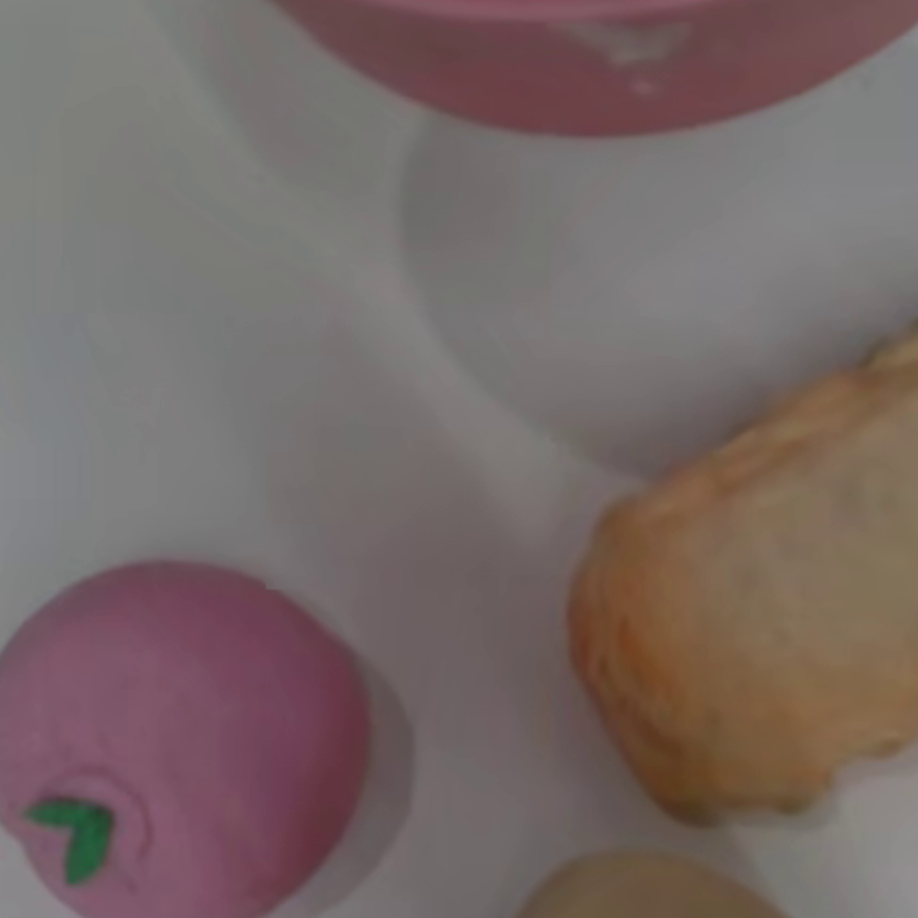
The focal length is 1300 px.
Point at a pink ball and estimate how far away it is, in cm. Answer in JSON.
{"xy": [176, 703], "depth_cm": 23.0}
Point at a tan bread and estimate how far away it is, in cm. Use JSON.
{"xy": [828, 579], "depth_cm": 22.9}
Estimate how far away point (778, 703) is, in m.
0.225
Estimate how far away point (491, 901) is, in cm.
25.1
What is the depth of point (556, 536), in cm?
27.7
